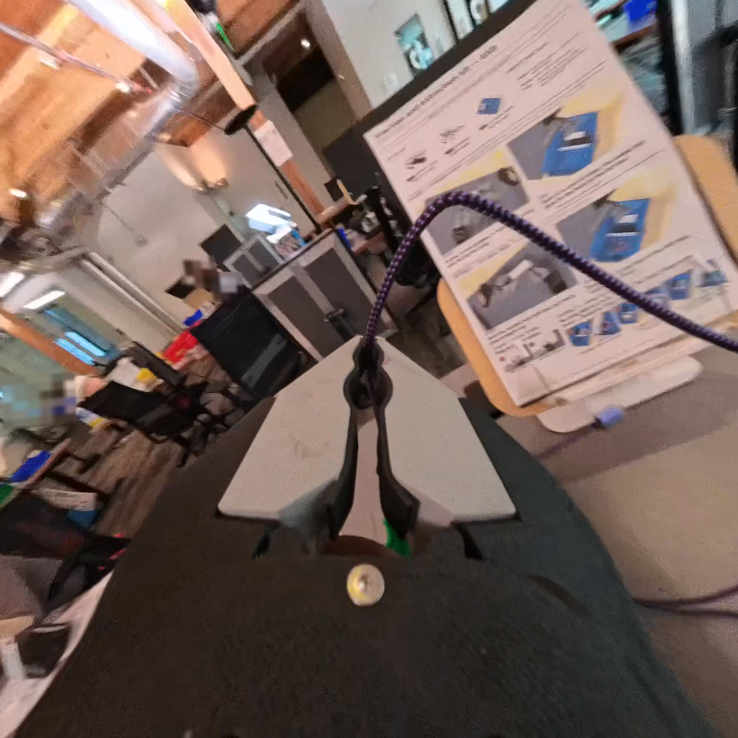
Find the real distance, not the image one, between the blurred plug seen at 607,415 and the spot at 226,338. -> 1688 mm
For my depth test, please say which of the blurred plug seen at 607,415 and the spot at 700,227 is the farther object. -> the blurred plug seen at 607,415
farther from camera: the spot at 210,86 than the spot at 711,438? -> yes
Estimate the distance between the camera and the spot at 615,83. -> 356 mm
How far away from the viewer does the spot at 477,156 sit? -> 400 mm
